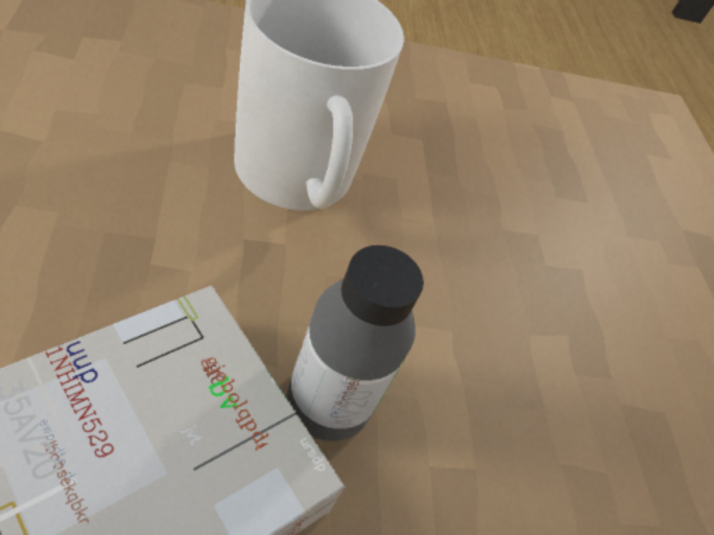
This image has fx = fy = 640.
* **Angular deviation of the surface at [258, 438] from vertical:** 90 deg
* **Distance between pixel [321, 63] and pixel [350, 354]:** 15.1 centimeters
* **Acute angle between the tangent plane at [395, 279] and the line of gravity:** 90 deg
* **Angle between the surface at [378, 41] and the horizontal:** 89 deg
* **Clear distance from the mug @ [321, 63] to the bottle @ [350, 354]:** 7.6 centimeters
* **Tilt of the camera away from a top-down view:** 41 deg
